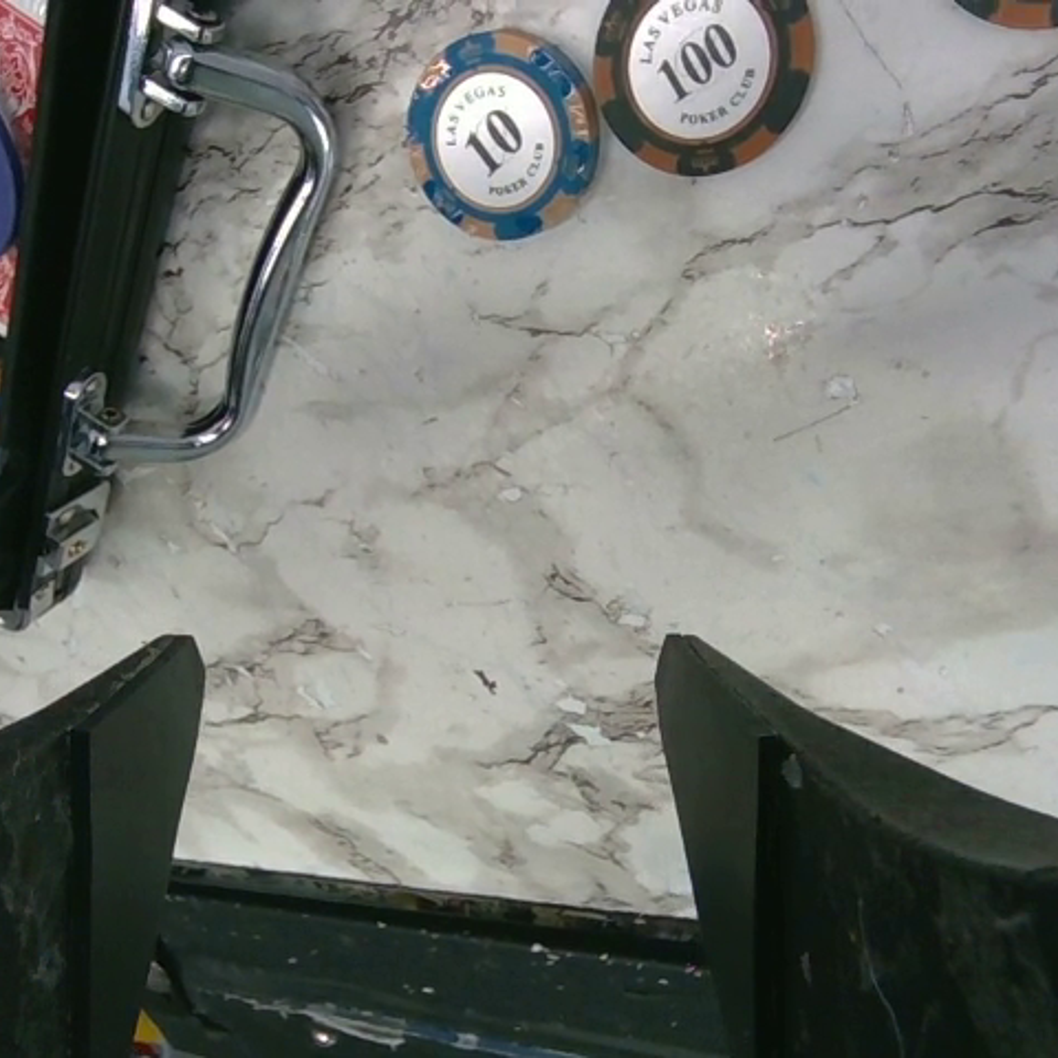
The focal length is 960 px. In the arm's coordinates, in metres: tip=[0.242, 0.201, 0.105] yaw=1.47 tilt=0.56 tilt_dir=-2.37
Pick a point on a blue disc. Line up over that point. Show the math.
Blue disc: pixel (503, 109)
Going straight down, the gripper lands at: (620, 432)
Offset right in the image ≈ -0.026 m
Offset up in the image ≈ 0.070 m
Image right, in the arm's axes = (cos(yaw), sin(yaw)) = (cos(1.47), sin(1.47)) = (0.101, 0.995)
Image up, in the arm's axes = (-sin(yaw), cos(yaw)) = (-0.995, 0.101)
Move = offset right · image right + offset up · image up = -0.026 · (0.101, 0.995) + 0.070 · (-0.995, 0.101) = (-0.072, -0.019) m
New position = tip + move = (0.242, 0.201) + (-0.072, -0.019) = (0.170, 0.182) m
Length of the move = √((-0.072)² + (-0.019)²) = 0.074 m
Lined up to begin with (within 0.02 m)? 0.074 ≥ 0.02, so no
